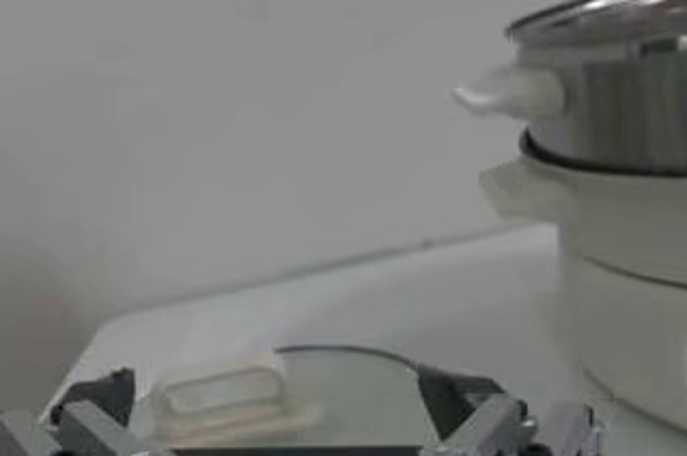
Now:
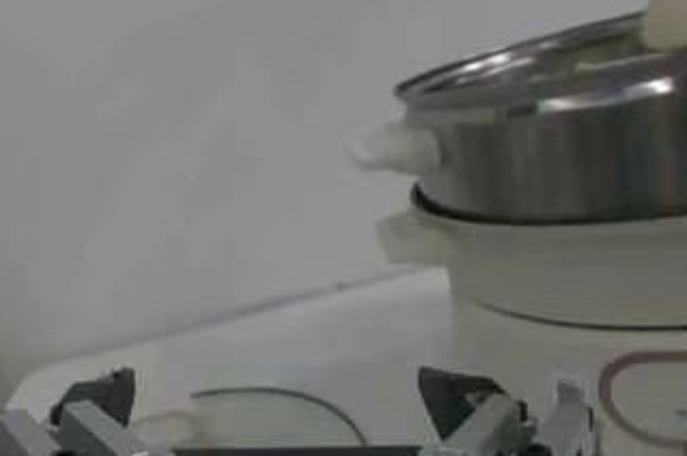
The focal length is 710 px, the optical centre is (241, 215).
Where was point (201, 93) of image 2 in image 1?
[286, 38]
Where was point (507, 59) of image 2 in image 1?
out of view
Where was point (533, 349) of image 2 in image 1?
[662, 316]
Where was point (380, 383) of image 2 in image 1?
[474, 346]
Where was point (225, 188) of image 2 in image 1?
[308, 138]
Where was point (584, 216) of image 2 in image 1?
out of view
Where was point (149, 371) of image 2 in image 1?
[227, 324]
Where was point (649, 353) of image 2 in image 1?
out of view
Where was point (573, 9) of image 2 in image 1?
out of view
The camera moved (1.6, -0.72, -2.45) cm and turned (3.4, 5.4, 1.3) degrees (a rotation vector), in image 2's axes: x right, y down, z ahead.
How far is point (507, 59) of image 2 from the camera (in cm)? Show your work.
Match in image 1: out of view, so can't triangulate
Estimated depth: about 54.2 cm
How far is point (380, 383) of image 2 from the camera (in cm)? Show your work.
Match in image 1: (474, 346)
Lens distortion: small
Corrected for the turn = (474, 346) rotated by (-3.4, -5.4, -1.3) degrees = (408, 382)
Shift in x = 408 - 380 = 28 px
Pixels from centre = 408 - 241 = 167 px
Depth = (focal length * move right - pixels from centre * move ahead) / shift = (710 * 1.6 - 167 * (-2.45)) / 28 = (1136 - (-409.15)) / 28 = 1545.15 / 28 = 55.2 cm
